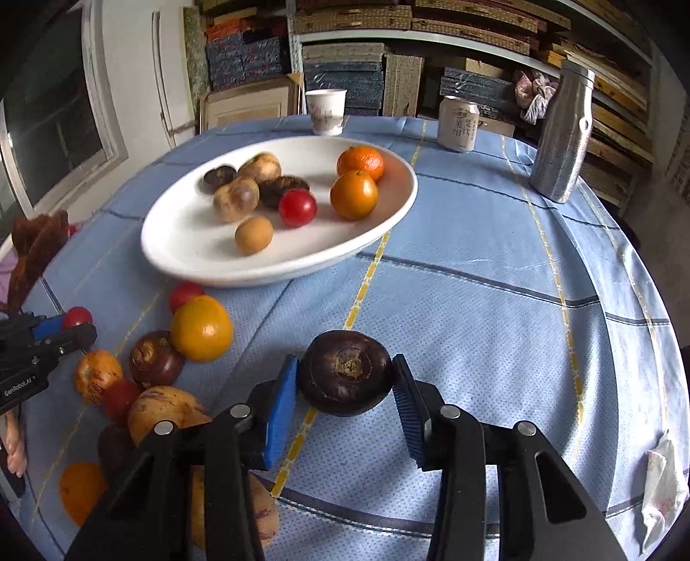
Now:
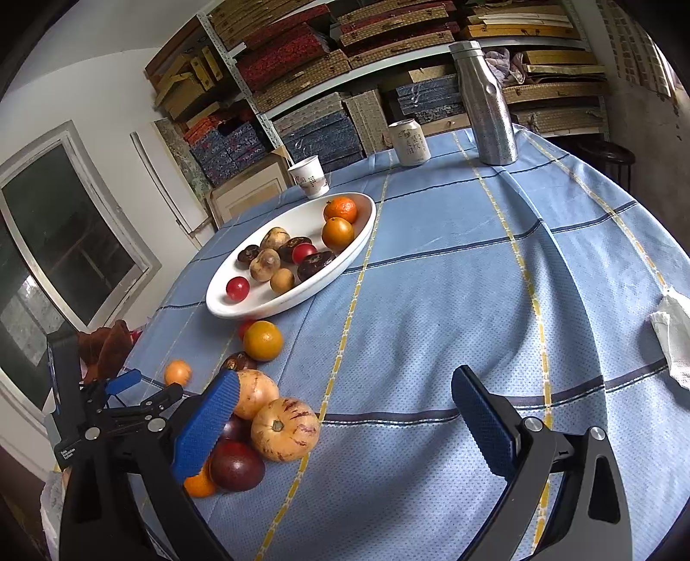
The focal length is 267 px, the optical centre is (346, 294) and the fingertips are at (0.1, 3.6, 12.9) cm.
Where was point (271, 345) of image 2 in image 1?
[212, 345]
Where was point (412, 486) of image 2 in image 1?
out of view
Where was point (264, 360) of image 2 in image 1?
[197, 360]
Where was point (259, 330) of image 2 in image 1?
[198, 315]
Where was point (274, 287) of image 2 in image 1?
[240, 241]
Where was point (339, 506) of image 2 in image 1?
out of view
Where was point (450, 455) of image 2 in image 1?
out of view
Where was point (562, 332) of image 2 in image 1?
[592, 455]
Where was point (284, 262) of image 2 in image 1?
[264, 204]
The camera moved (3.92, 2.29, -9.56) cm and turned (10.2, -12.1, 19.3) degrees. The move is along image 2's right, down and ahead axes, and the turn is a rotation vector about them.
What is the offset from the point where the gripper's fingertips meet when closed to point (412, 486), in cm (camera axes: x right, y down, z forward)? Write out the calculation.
Match in image 1: out of view, so can't triangulate
Depth by eye ≈ 11.2 cm
Right of the camera ≈ 3.5 cm
Down from the camera ≈ 10.2 cm
From the fingertips = (right, down, depth) − fingertips = (3.5, 10.2, 11.2) − (0.1, 3.6, 12.9) = (3.4, 6.6, -1.7) cm
If I closed now, would that point be between the fingertips? no
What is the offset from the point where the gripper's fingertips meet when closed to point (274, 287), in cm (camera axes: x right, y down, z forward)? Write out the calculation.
Match in image 1: (240, 241)
Lens distortion: small
Corrected for the turn = (240, 241) rotated by (-10.2, 12.1, -19.3) degrees = (298, 316)
Parallax in y = 316 − 287 = 29 px
Pixels from centre = 316 − 294 = 22 px
Depth = (focal length × move down − pixels from centre × move ahead) / parallax = (267 × 2.29 − 22 × (-9.56)) / 29 = (611.43 − (-210.32)) / 29 = 821.75 / 29 = 28.3 cm
Right of the camera ≈ -7.8 cm
Down from the camera ≈ -0.8 cm
From the fingertips = (right, down, depth) − fingertips = (-7.8, -0.8, 28.3) − (0.1, 3.6, 12.9) = (-7.9, -4.4, 15.4) cm
If I closed now, would that point be between the fingertips? no
